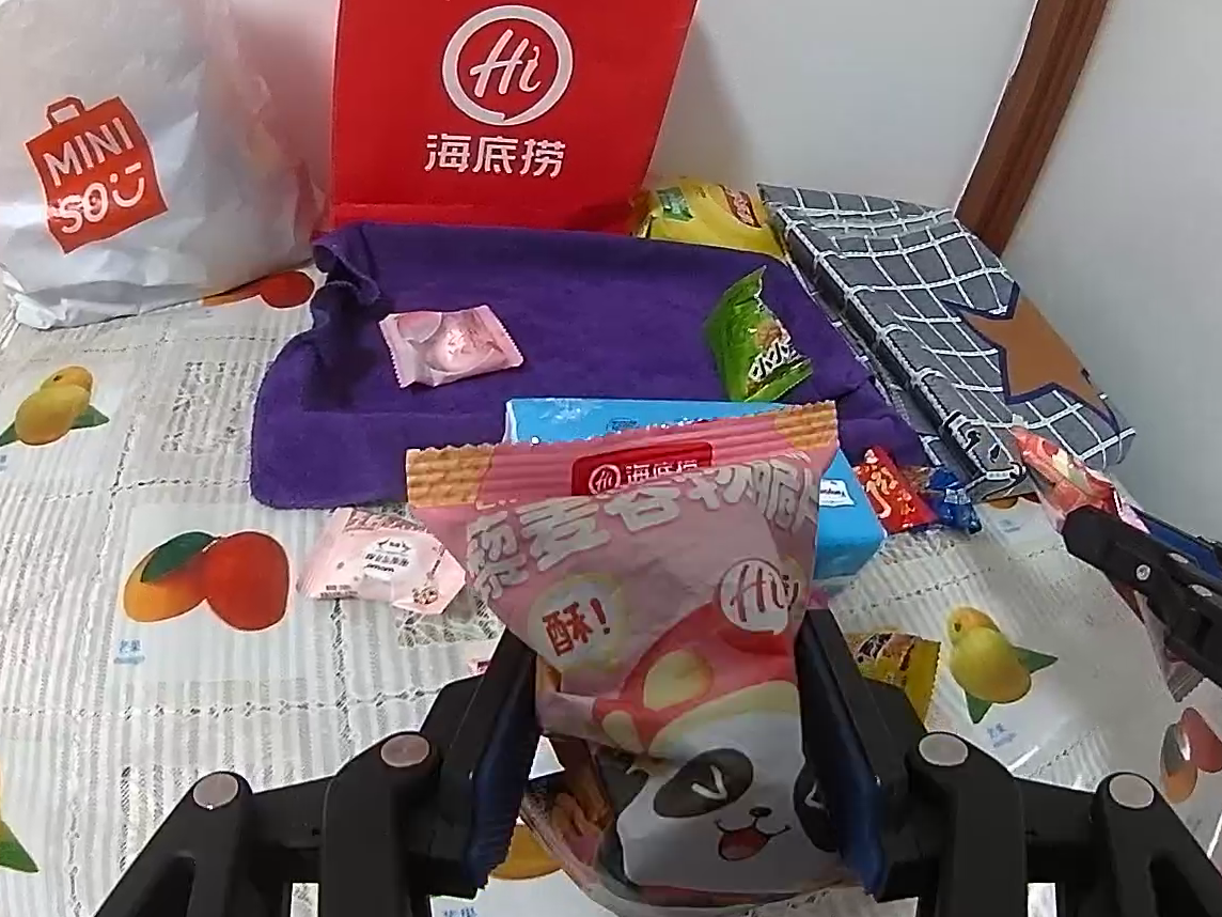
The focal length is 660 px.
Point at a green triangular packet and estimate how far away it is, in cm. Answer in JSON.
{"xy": [755, 347], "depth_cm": 39.3}
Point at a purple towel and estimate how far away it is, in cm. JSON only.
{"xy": [577, 326], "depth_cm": 42.6}
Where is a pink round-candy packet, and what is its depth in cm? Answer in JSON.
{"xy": [451, 347], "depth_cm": 35.0}
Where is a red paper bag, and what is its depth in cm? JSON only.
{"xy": [513, 70], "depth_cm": 36.2}
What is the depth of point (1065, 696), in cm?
29.8
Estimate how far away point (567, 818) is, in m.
0.098
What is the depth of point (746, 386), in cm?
39.7
